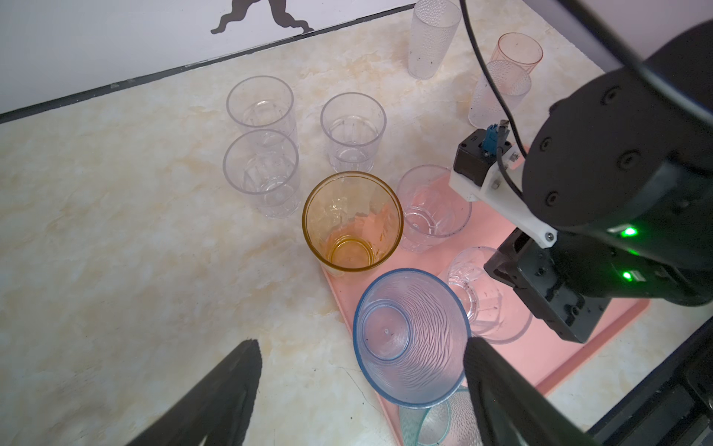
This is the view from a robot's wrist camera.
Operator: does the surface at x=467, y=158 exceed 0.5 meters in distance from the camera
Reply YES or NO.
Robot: NO
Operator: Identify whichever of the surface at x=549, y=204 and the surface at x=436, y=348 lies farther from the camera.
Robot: The surface at x=436, y=348
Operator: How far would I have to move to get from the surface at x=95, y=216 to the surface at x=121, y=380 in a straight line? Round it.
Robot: Around 0.21 meters
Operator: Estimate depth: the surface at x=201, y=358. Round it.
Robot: Around 0.28 meters
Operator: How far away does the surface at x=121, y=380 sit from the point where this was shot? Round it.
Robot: Around 0.27 meters
